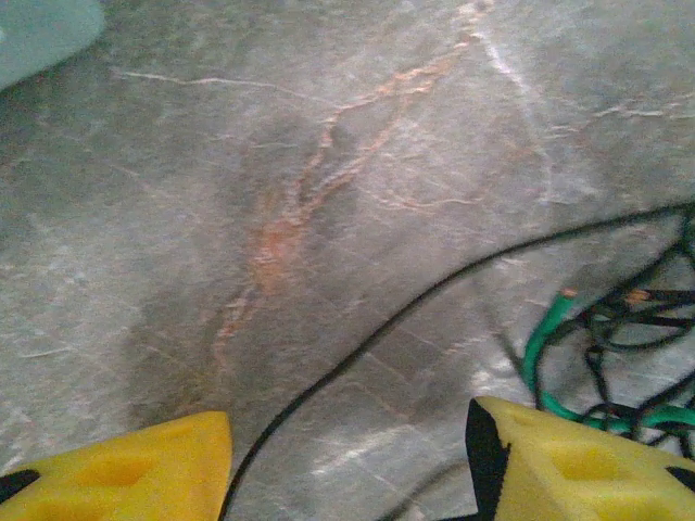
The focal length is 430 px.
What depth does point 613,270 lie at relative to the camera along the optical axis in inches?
3.98

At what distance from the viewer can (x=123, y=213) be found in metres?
0.08

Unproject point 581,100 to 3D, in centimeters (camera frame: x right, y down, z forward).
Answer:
(5.2, -3.5, 9.2)

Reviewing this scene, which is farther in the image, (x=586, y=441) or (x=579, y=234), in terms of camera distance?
(x=579, y=234)

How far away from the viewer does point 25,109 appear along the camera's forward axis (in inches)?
3.09

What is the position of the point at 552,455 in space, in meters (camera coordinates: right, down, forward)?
(0.034, 0.031, 0.068)

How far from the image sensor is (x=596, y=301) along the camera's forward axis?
10.2 centimetres

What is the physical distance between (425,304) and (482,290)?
1.4 centimetres

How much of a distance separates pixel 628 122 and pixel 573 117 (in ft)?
0.04

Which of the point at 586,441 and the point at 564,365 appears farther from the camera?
the point at 564,365

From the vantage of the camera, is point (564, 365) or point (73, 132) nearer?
point (73, 132)

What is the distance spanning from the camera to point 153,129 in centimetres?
8.2

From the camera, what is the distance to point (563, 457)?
6.8 cm

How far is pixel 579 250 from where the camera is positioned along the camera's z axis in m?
0.10

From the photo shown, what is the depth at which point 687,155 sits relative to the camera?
0.10 meters

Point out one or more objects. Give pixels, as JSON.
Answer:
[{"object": "black wire", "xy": [405, 308]}]
